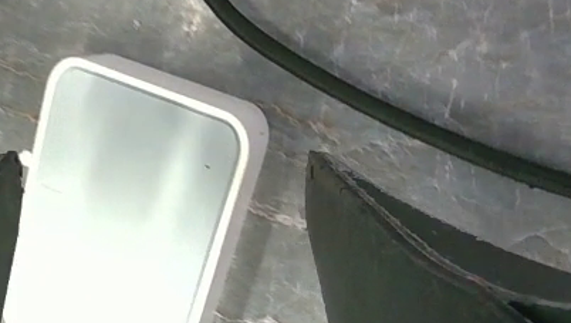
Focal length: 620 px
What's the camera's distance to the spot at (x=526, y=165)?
17.9 centimetres
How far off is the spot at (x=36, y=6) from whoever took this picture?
20.5 centimetres
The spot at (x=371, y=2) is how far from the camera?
17.9 centimetres
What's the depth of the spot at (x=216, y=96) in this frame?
18.8 centimetres
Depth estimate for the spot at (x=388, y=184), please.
19.0 centimetres
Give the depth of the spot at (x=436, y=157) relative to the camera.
18.5 centimetres
